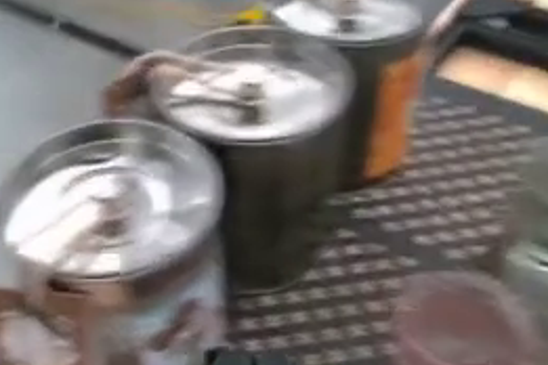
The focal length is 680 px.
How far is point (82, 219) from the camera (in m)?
0.23
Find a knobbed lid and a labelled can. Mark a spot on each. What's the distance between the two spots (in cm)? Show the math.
Knobbed lid: pixel (114, 196), depth ≈ 23.3 cm
Labelled can: pixel (259, 95), depth ≈ 27.0 cm
Gap in the image plane ≈ 6.9 cm
Depth gap = 27.0 - 23.3 = 3.7 cm
Distance = √(gap in the image plane² + depth gap²) = √(6.9² + 3.7²) = 7.8 cm
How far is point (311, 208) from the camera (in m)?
0.29
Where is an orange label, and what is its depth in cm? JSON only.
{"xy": [399, 84], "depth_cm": 30.3}
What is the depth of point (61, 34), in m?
2.32
